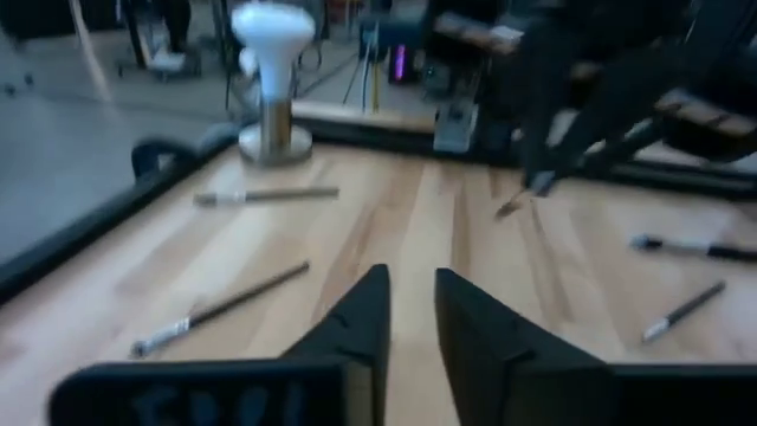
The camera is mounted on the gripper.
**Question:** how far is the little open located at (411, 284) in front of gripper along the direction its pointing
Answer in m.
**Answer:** 0.189

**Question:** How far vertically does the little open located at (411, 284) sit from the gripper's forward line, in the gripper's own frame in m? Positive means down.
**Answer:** 0.110

